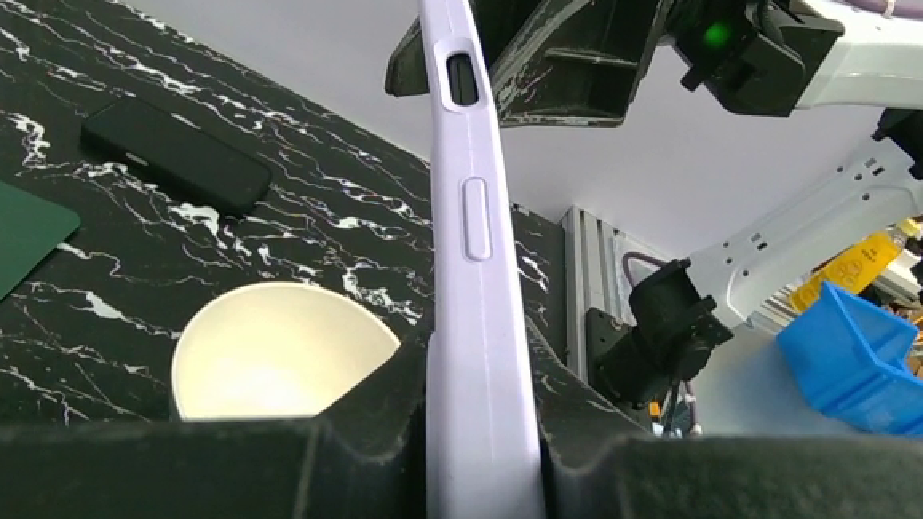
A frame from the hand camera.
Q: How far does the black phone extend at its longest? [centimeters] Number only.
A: 15.4
